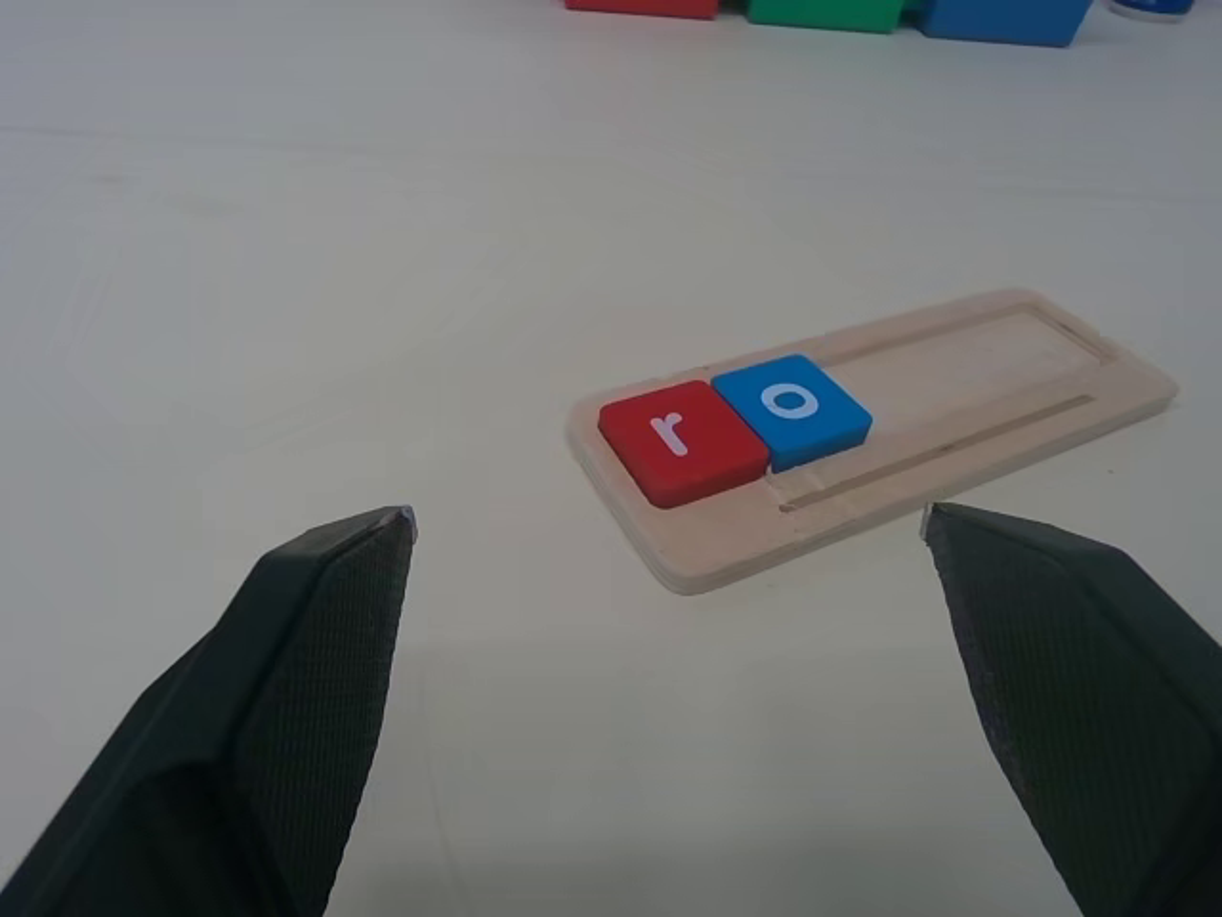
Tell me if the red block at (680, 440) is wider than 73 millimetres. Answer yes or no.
no
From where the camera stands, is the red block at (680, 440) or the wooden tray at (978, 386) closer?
The red block is closer.
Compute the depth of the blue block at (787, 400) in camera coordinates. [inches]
It's roughly 7.3 inches from the lens.
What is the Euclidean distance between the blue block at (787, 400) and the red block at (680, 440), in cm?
Around 3.2 centimetres, point to point.
